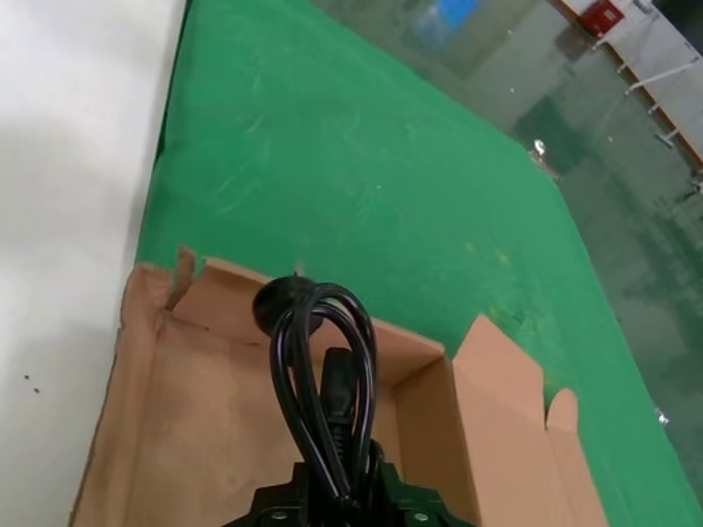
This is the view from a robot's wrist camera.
Q1. Tell me the depth offset from the spot at pixel (120, 358) to the spot at pixel (424, 379). Use mm. A rough figure will do. Reply in plain English.
A1. 138 millimeters behind.

Q2. the spot at pixel (699, 319) or the spot at pixel (51, 412) nearer to camera
Reply in plain English.
A2. The nearer one is the spot at pixel (51, 412).

Q3. Please give distance of the spot at pixel (699, 319) from the spot at pixel (120, 358). Use mm. A rough figure will do. Reply in plain English.
A3. Looks like 4419 millimeters.

